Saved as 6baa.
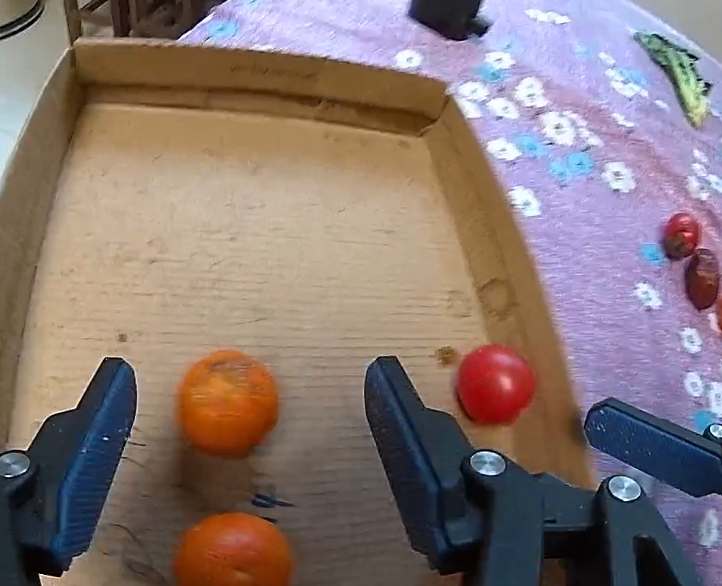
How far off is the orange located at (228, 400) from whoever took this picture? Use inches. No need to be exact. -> 5 inches
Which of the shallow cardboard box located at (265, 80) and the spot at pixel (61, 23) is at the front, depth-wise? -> the shallow cardboard box located at (265, 80)
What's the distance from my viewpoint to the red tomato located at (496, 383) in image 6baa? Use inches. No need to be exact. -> 7 inches
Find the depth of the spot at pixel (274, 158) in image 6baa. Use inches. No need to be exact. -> 9 inches
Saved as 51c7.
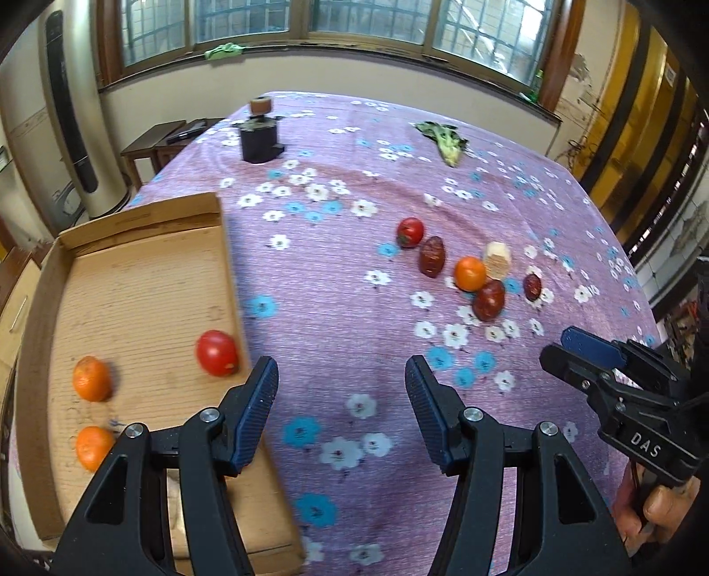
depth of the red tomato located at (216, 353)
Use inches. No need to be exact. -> 6 inches
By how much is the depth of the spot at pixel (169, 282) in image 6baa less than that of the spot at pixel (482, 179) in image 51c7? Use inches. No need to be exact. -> 8 inches
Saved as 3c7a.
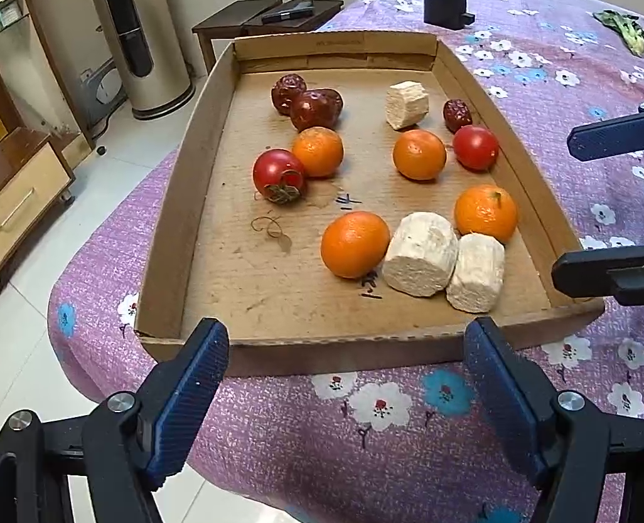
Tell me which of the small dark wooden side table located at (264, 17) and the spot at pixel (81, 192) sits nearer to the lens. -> the small dark wooden side table located at (264, 17)
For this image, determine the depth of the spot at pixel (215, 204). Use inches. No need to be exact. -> 9 inches
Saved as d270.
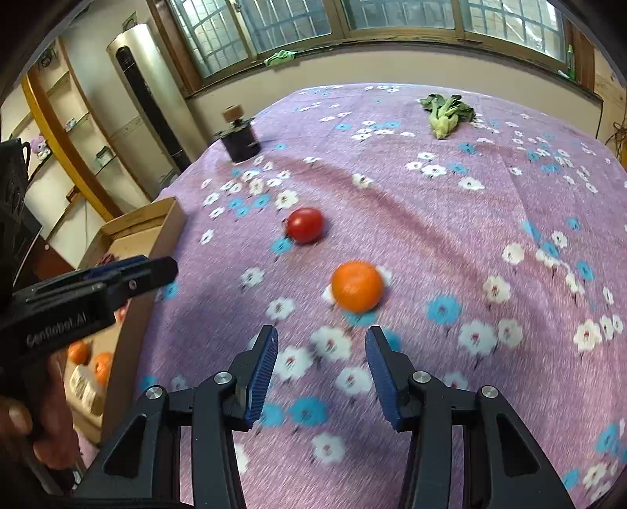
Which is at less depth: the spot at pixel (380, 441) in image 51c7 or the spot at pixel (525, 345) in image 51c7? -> the spot at pixel (380, 441) in image 51c7
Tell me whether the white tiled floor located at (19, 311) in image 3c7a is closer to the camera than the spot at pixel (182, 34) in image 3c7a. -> yes
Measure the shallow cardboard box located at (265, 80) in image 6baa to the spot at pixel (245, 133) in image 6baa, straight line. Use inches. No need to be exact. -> 1 inch
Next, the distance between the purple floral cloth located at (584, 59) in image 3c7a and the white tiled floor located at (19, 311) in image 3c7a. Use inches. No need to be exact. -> 69 inches
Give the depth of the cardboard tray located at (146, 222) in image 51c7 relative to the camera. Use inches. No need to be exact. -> 9 inches
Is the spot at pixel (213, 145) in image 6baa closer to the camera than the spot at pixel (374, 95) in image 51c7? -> yes
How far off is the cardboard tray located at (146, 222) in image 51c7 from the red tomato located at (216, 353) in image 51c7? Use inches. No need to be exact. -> 7 inches
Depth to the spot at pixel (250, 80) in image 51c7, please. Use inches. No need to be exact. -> 40 inches
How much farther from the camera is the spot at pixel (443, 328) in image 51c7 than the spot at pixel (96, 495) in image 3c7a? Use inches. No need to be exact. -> 7 inches
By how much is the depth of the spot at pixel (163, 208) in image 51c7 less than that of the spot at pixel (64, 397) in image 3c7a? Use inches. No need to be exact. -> 29 inches
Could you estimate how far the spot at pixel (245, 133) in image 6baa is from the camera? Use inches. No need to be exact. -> 9 inches
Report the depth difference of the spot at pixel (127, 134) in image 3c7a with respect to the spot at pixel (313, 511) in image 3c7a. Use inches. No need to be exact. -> 64 inches
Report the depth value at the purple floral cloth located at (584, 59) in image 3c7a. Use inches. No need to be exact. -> 13 inches
